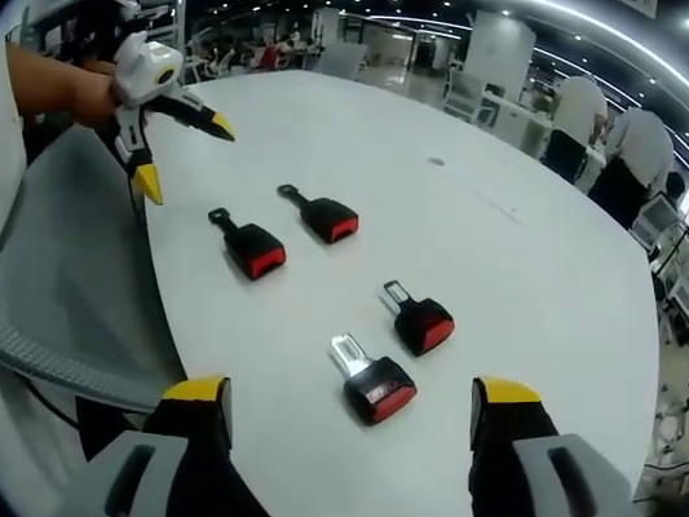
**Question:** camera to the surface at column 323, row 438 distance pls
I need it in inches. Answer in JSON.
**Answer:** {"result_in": 7.6}

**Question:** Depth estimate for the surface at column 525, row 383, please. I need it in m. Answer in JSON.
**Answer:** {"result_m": 0.245}

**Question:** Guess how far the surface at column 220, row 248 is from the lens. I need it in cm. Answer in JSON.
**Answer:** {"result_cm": 33.6}

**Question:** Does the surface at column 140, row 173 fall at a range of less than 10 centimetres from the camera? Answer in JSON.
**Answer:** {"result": false}

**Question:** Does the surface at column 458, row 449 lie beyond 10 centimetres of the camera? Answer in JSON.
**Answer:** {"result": true}

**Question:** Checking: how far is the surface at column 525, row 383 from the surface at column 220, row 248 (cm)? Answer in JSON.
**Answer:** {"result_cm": 41.6}

